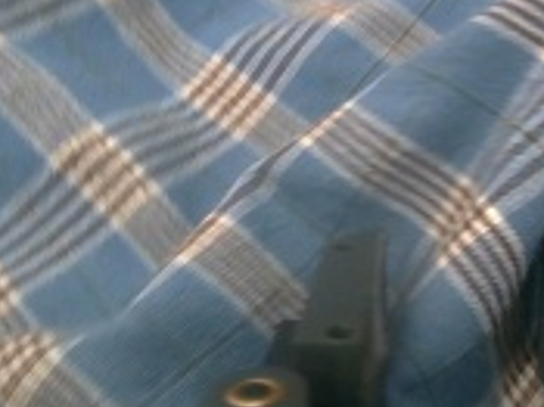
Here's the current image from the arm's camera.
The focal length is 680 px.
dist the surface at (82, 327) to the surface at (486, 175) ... 6.7 centimetres.
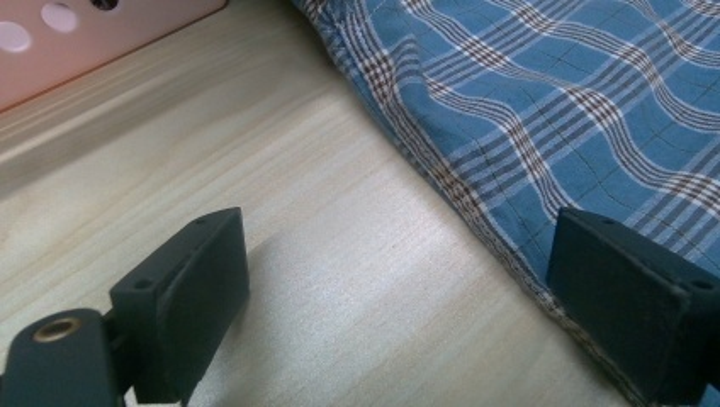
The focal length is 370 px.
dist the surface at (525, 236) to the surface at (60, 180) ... 14.7 centimetres.
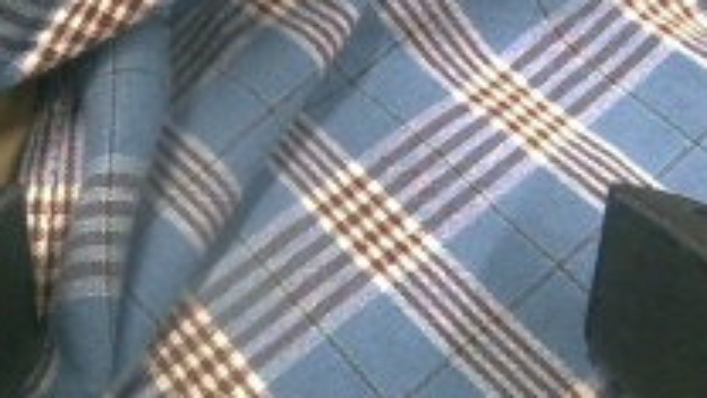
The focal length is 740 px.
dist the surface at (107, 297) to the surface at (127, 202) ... 1.4 centimetres.
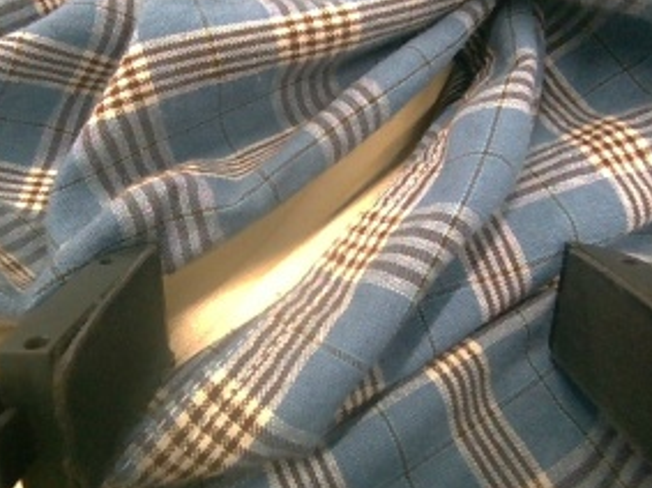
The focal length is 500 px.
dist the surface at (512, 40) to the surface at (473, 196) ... 4.2 centimetres.
